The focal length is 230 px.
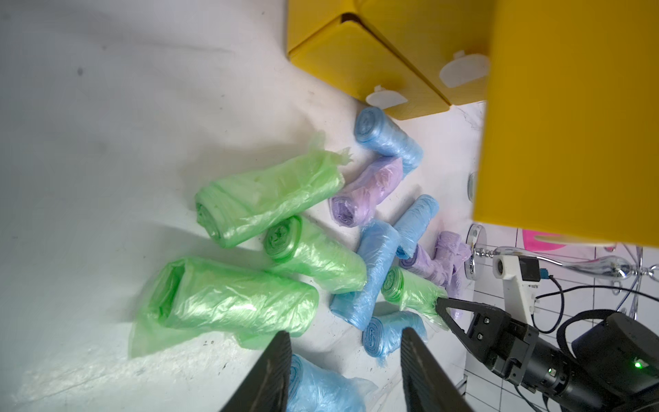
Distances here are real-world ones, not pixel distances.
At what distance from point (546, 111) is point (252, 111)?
16.8 cm

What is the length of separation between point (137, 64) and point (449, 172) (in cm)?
50.9

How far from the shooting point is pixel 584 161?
7.5cm

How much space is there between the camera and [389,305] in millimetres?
341

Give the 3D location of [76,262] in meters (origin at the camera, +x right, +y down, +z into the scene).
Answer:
(-0.128, 0.025, 0.112)

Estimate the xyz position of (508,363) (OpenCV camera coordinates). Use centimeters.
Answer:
(19.4, 16.9, 26.6)

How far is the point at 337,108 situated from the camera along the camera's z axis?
0.784 feet

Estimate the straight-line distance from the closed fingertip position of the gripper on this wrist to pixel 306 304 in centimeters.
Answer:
9.6

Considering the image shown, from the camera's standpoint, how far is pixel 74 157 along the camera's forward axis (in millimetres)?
109

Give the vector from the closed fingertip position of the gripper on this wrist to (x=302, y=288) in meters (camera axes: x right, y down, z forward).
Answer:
(-0.029, 0.011, 0.088)

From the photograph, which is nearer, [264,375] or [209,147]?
[264,375]

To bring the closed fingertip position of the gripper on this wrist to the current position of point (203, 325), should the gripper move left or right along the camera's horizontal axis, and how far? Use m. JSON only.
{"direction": "left", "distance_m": 0.078}

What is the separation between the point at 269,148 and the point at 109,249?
112mm

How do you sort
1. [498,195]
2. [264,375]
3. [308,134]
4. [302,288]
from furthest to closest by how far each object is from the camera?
1. [308,134]
2. [302,288]
3. [498,195]
4. [264,375]

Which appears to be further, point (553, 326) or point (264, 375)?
point (553, 326)

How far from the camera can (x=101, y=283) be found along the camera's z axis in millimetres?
119

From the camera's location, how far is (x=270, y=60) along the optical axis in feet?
0.59

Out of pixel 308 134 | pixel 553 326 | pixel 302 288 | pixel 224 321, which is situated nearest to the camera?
pixel 224 321

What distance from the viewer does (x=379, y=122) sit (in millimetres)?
244

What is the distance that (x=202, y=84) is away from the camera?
0.15m

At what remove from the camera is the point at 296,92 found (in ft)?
0.65

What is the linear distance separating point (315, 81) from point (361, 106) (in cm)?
7.1

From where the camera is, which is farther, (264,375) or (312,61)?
(312,61)

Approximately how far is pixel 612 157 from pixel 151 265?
20.8 cm

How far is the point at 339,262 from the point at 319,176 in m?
0.07

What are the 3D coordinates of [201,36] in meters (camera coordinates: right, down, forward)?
(-0.087, -0.100, 0.145)

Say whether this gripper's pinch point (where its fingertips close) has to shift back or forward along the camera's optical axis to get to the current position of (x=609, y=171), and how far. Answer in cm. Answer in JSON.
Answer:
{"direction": "back", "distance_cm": 2.5}
